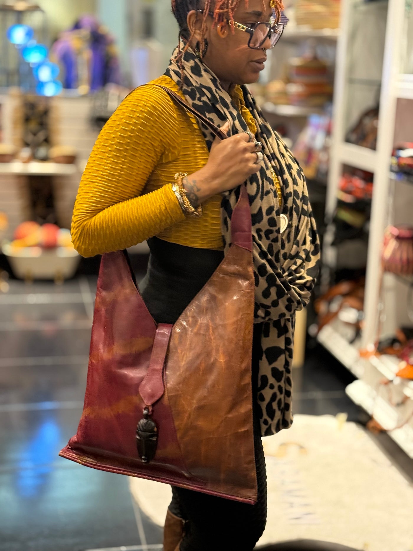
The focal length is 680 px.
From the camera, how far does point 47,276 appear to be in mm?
4984

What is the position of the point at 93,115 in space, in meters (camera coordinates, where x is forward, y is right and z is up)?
(5.24, -0.87, 1.23)

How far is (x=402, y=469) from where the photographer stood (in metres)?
2.50

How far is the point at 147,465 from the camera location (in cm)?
117

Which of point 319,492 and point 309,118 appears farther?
point 309,118

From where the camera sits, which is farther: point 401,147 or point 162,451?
point 401,147

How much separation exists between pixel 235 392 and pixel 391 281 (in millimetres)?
1862

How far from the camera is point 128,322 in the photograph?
1168 millimetres

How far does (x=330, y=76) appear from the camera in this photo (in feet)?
13.4

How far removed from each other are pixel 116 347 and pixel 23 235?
4.06 m

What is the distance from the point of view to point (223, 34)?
3.71ft

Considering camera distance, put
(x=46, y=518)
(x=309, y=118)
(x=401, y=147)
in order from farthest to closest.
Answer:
(x=309, y=118)
(x=401, y=147)
(x=46, y=518)

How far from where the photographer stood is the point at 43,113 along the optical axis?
5207 millimetres

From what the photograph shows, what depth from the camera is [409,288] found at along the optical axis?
2807 millimetres

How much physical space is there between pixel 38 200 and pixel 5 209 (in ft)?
0.87

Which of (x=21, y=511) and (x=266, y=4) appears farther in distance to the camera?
(x=21, y=511)

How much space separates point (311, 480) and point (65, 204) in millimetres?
3582

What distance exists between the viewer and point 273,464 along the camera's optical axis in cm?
249

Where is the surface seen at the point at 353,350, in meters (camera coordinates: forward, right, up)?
(3.16, 0.69, -0.35)

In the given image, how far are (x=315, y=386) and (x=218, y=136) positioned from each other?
90.4 inches

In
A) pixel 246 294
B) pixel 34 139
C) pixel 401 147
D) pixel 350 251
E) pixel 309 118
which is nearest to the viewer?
pixel 246 294

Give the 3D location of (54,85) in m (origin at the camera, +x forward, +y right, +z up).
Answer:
(5.24, -1.18, 1.47)

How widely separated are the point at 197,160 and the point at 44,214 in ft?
14.3
